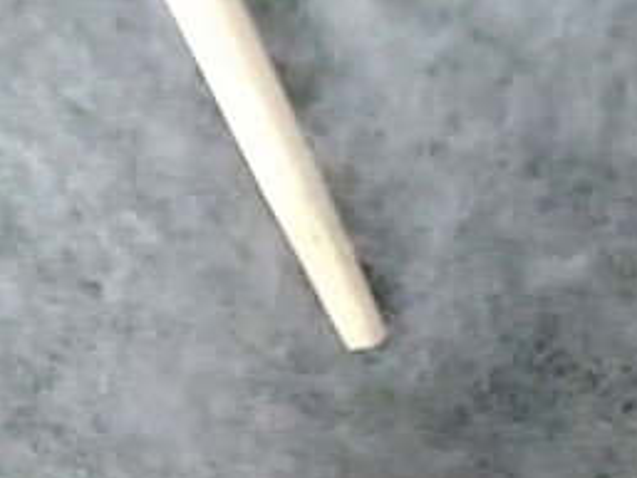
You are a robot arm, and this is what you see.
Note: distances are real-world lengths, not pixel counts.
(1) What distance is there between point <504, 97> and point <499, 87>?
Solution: 1 millimeter
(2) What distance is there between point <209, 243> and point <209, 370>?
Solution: 17 millimeters
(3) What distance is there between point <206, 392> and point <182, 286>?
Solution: 14 millimeters
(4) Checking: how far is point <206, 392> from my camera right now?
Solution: 131 millimeters
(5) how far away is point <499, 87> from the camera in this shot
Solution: 103 millimeters
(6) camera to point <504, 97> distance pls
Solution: 103 millimeters
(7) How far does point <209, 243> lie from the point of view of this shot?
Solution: 121 millimeters
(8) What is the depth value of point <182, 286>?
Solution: 124 millimeters
